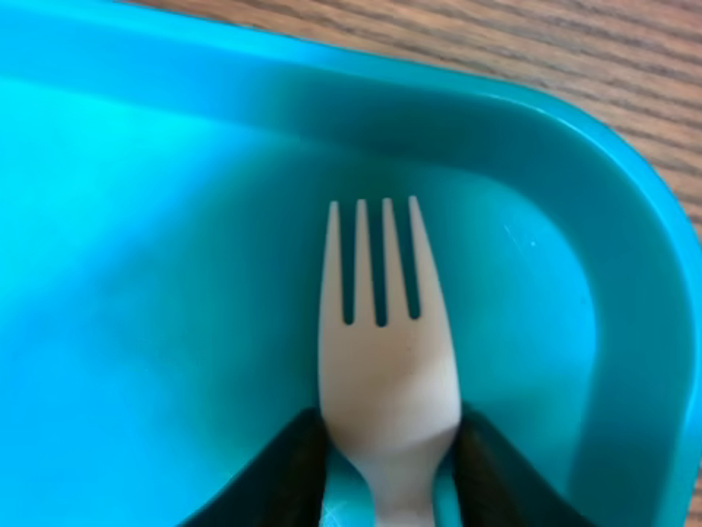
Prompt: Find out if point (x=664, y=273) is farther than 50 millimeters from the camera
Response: yep

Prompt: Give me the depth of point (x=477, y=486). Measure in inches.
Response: roughly 2.9 inches

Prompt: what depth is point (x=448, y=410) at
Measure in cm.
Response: roughly 8.4 centimeters

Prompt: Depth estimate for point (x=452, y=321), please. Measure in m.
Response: roughly 0.094 meters

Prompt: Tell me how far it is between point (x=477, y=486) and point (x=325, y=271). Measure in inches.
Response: roughly 1.8 inches

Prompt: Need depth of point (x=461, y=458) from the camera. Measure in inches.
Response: roughly 3.4 inches

